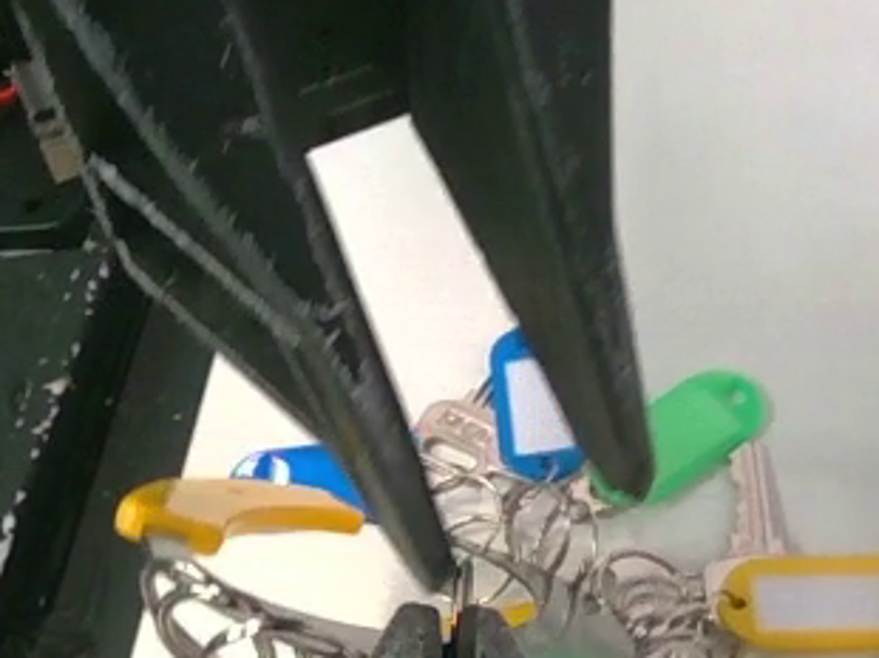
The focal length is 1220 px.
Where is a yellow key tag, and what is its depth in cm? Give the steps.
Pixel: (801, 602)
Opposite edges: (832, 557), (832, 650)
Apparent size = 650 − 557 = 93 px
Actual size ≈ 2.1 cm
Depth = focal length × actual size ÷ apparent size = 1220 × 2.1 ÷ 93 = 27.5 cm
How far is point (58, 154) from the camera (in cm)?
37.4
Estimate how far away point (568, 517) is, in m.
0.29
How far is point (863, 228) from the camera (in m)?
0.33
